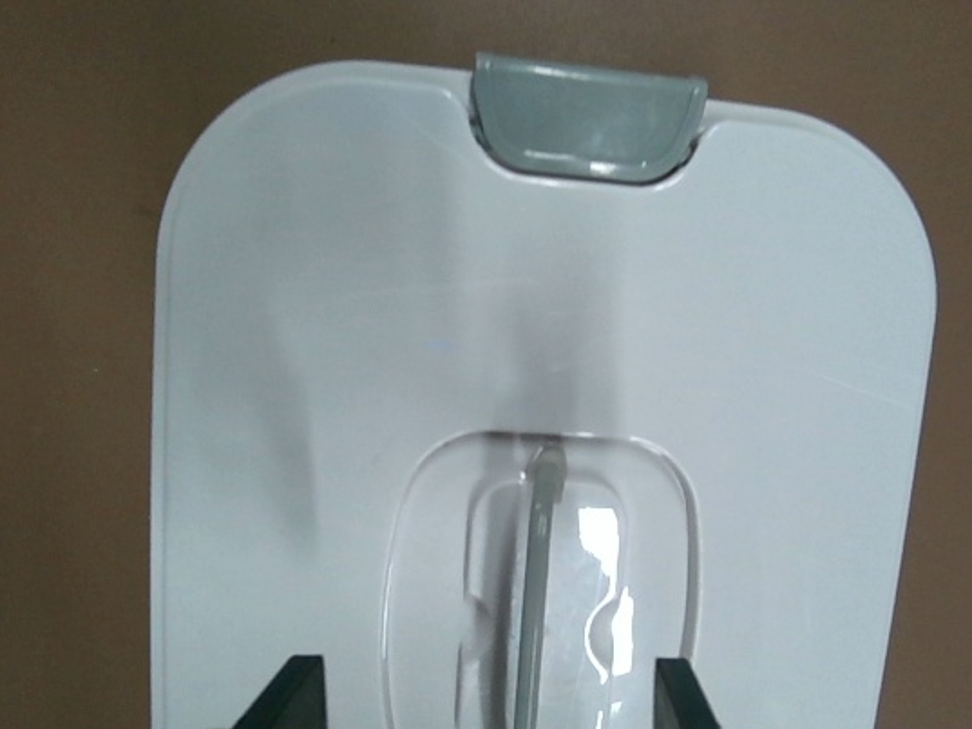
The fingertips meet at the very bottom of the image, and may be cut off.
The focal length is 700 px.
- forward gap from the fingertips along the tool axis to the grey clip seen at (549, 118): 3.6 centimetres
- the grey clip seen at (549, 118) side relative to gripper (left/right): right
